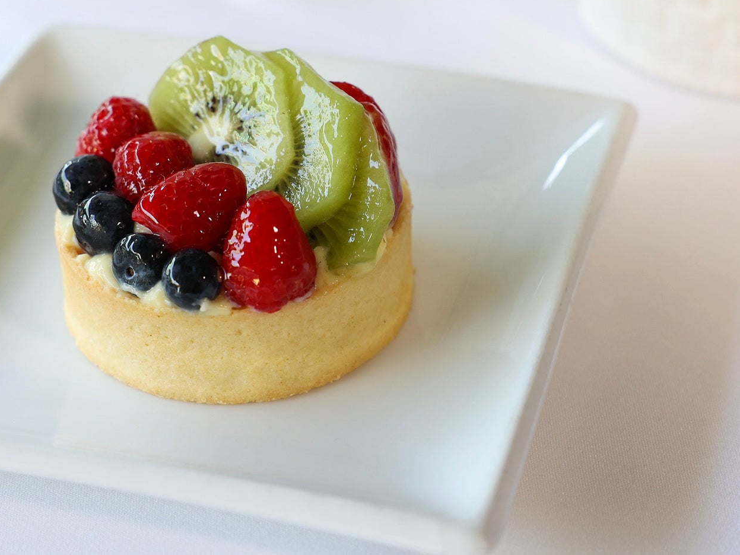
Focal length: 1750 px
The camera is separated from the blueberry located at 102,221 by forty centimetres.
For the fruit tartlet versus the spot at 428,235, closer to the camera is the fruit tartlet.
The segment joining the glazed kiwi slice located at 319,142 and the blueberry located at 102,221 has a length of five centimetres.
